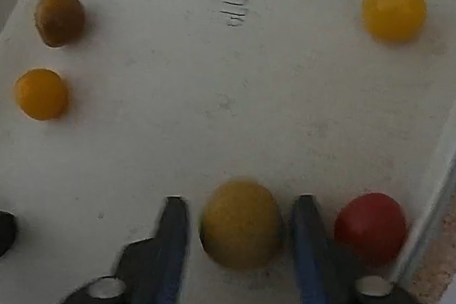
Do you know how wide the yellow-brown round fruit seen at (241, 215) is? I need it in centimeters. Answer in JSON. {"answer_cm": 2.3}
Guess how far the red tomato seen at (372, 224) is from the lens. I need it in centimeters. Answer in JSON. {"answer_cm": 10.9}
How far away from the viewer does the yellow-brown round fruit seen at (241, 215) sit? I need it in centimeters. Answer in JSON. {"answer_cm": 11.1}
